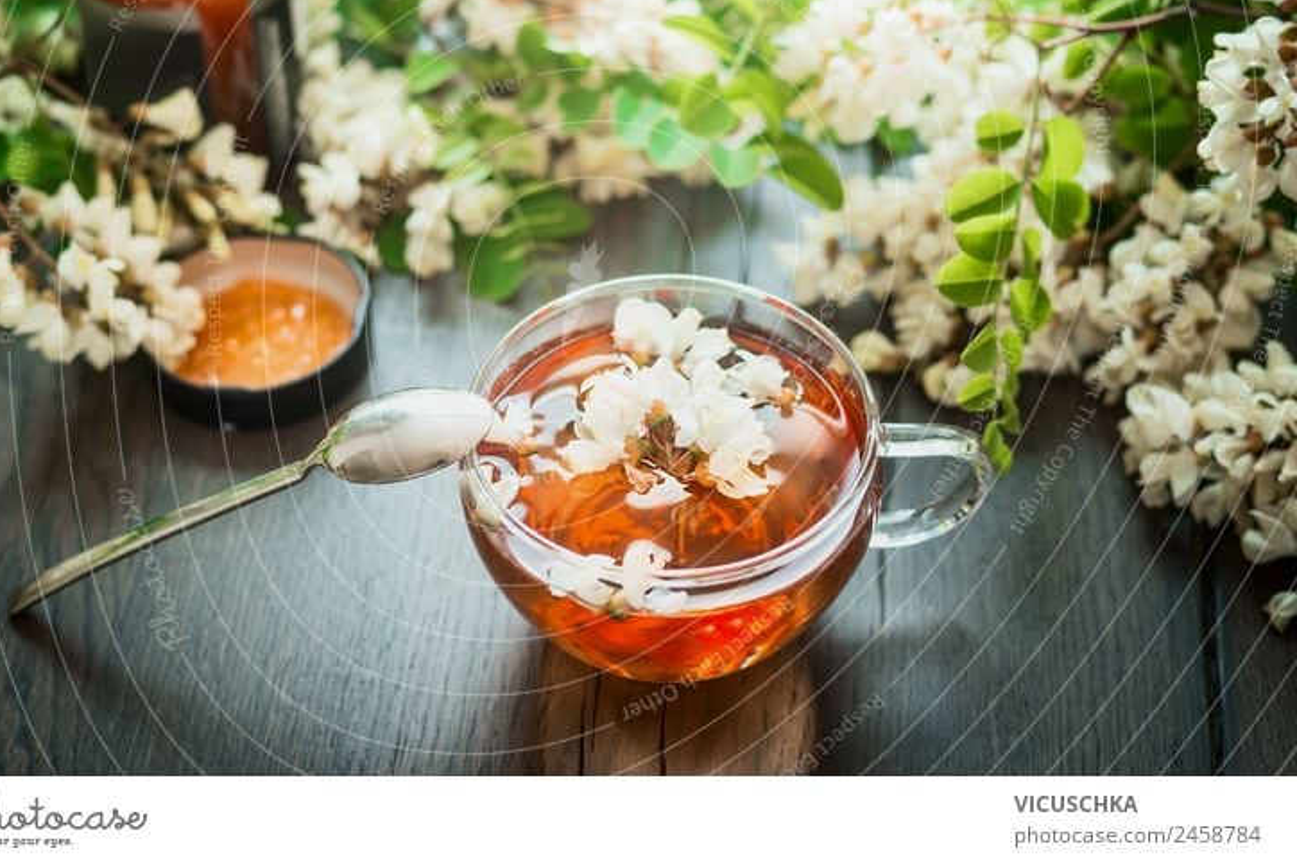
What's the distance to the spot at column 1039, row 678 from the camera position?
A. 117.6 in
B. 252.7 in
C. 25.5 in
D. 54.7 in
C
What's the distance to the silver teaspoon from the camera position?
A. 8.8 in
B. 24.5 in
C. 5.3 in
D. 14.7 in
B
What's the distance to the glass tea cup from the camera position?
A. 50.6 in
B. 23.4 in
B
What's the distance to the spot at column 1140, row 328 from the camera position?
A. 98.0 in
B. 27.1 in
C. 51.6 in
B
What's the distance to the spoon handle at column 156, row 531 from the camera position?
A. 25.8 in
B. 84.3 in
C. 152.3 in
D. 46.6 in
A
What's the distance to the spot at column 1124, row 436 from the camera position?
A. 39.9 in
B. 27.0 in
B
